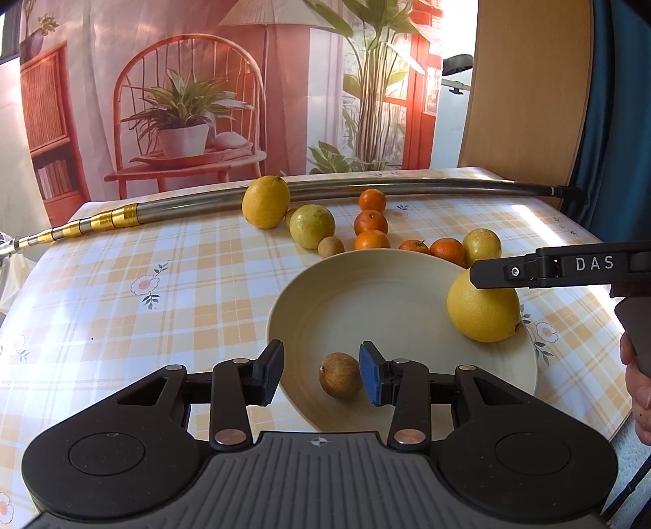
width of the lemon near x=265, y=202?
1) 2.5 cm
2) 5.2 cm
2)
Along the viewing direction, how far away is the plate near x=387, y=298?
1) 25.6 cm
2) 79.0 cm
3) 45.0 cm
1)
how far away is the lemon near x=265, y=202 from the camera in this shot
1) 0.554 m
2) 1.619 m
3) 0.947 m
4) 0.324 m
4)
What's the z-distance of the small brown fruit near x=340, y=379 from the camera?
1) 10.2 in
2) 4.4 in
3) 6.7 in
3)
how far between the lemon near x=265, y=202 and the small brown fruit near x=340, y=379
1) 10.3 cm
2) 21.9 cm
2)
